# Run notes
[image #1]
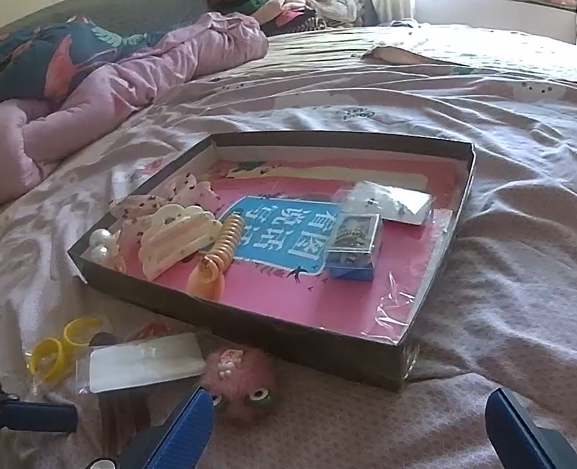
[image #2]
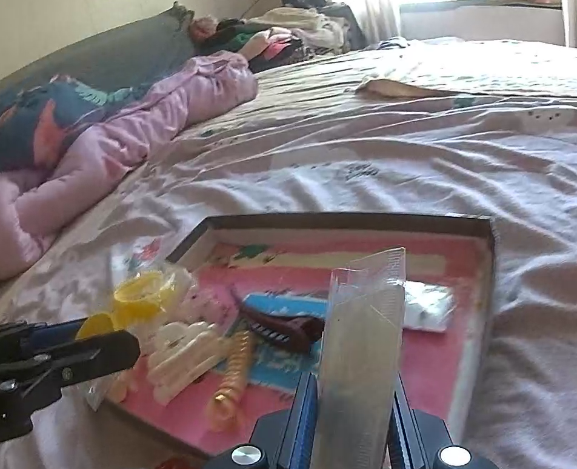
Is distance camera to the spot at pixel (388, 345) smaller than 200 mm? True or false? True.
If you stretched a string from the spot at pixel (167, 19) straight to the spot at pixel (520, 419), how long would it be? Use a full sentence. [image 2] The distance separating the spot at pixel (167, 19) and the spot at pixel (520, 419) is roughly 2504 mm.
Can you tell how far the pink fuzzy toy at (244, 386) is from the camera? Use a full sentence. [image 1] The z-distance from the camera to the pink fuzzy toy at (244, 386) is 166 mm.
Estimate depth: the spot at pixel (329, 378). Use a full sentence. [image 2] The spot at pixel (329, 378) appears at a camera distance of 111 mm.
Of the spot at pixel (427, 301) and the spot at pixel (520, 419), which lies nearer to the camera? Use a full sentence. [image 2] Between the spot at pixel (427, 301) and the spot at pixel (520, 419), the one closer to the camera is the spot at pixel (520, 419).
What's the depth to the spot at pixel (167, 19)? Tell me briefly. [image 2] The spot at pixel (167, 19) sits 1970 mm from the camera.
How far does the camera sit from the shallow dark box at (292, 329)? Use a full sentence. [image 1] The scene depth at the shallow dark box at (292, 329) is 175 mm.
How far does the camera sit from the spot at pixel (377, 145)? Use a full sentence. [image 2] The z-distance from the camera to the spot at pixel (377, 145) is 511 mm.
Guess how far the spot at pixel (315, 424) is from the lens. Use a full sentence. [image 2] The spot at pixel (315, 424) lies at roughly 106 mm from the camera.
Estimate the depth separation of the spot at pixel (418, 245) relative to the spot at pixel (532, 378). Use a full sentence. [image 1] Relative to the camera, the spot at pixel (418, 245) is deeper than the spot at pixel (532, 378) by 110 mm.
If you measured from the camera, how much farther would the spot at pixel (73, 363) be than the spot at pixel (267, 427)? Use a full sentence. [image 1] Relative to the spot at pixel (267, 427), the spot at pixel (73, 363) is further back by 62 mm.
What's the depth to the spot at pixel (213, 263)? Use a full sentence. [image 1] The spot at pixel (213, 263) is at a depth of 251 mm.
